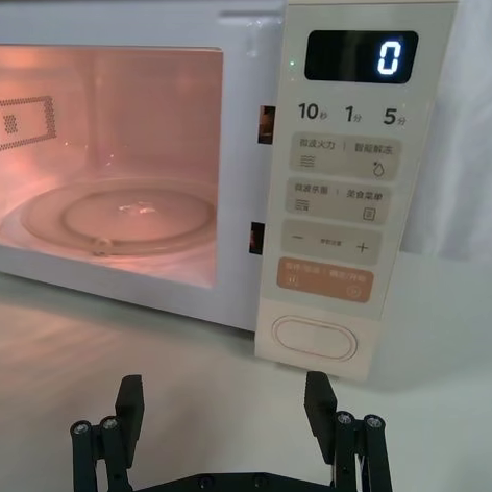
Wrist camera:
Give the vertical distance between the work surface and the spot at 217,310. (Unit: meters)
0.029 meters
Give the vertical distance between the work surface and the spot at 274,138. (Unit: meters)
0.174 meters
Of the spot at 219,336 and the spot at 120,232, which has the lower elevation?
The spot at 219,336
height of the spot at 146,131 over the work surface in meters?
0.105 meters
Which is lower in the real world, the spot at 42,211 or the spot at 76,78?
The spot at 42,211
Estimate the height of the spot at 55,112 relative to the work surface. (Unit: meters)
0.136 meters
